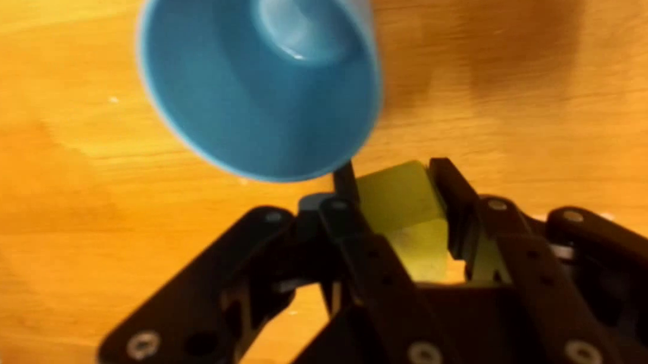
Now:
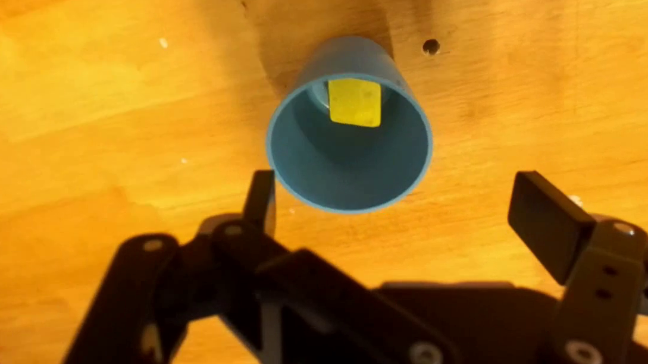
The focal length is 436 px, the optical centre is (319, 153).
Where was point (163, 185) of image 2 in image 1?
[91, 127]
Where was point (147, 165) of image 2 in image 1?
[71, 99]
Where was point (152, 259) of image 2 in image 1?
on the gripper
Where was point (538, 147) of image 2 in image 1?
[562, 141]
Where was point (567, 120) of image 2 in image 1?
[608, 107]
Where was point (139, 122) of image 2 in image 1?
[59, 43]
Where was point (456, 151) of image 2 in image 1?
[449, 131]
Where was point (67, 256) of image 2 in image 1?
out of view
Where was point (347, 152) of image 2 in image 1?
[290, 107]
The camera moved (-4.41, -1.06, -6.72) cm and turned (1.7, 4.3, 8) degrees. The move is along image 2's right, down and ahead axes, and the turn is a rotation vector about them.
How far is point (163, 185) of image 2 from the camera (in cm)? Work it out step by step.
Same point in image 1: (91, 127)
Lens distortion: small
With the camera's turn undone = (91, 127) rotated by (-1.7, -4.3, -8) degrees = (47, 175)
Parallax in x = 47 - 163 = -116 px
Pixels from centre = 47 - 319 = -272 px
Depth = (focal length · move right - pixels from centre · move ahead) / parallax = (436 · (-4.41) - (-272) · (-6.72)) / (-116) = (-1922.76 - 1827.84) / (-116) = -3750.6 / (-116) = 32.3 cm
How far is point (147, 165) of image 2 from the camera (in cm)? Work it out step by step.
Same point in image 1: (71, 99)
Lens distortion: small
With the camera's turn undone = (71, 99) rotated by (-1.7, -4.3, -8) degrees = (22, 149)
Parallax in x = 22 - 147 = -125 px
Pixels from centre = 22 - 319 = -297 px
Depth = (focal length · move right - pixels from centre · move ahead) / parallax = (436 · (-4.41) - (-297) · (-6.72)) / (-125) = (-1922.76 - 1995.84) / (-125) = -3918.6 / (-125) = 31.3 cm
